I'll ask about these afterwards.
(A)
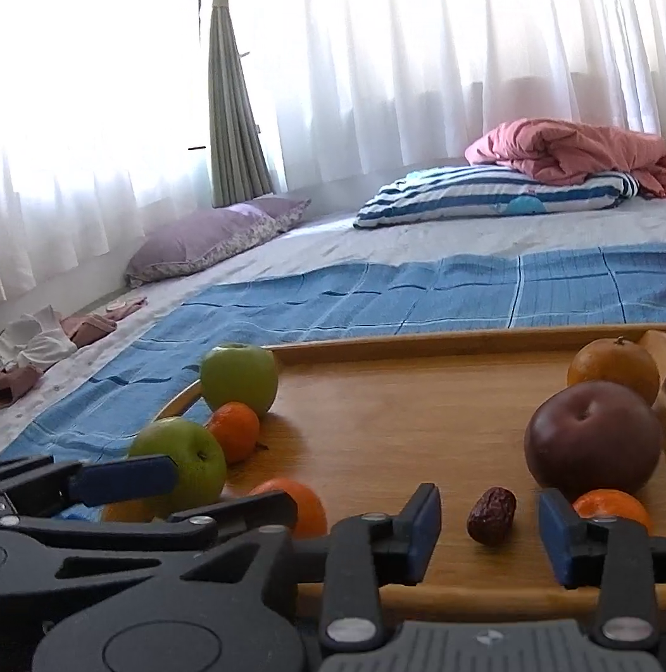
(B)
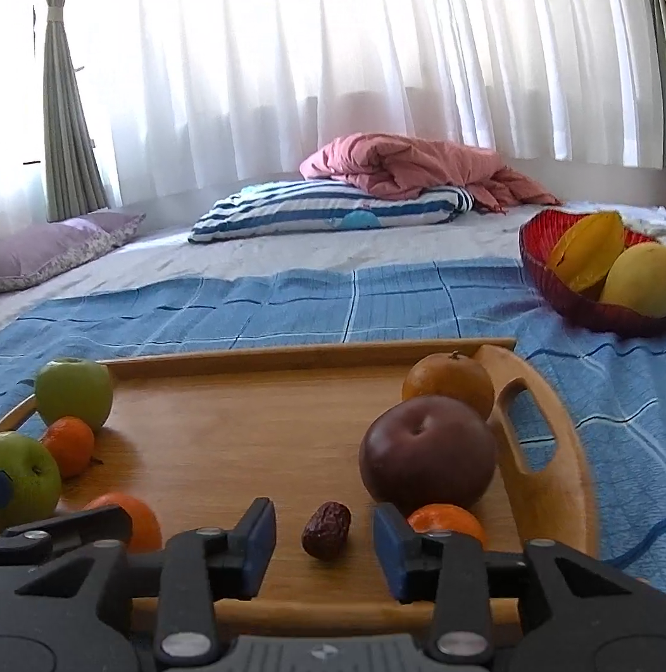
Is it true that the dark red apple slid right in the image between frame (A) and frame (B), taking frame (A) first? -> no
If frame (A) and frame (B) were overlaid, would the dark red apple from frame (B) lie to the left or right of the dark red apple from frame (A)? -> left
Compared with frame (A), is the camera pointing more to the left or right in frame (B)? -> right
